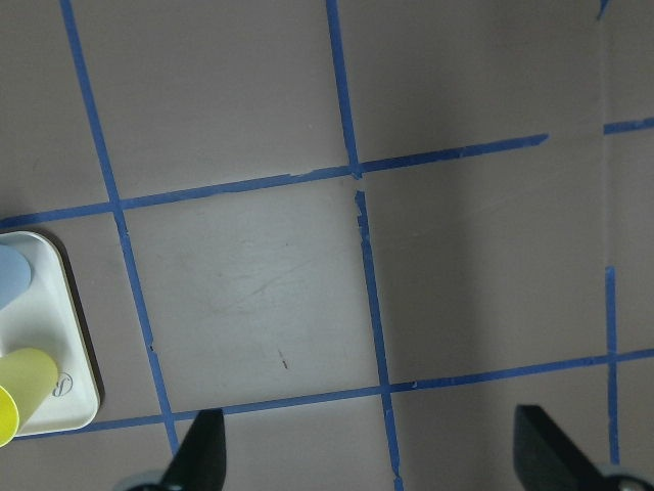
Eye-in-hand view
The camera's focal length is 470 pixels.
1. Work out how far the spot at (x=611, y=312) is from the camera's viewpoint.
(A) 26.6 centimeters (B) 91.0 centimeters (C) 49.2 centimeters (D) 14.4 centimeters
C
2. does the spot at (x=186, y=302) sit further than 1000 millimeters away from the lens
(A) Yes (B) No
B
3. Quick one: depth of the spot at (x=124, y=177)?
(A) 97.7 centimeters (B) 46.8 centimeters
B
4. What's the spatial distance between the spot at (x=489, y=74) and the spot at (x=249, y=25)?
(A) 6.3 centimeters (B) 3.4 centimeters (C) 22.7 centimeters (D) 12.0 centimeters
C
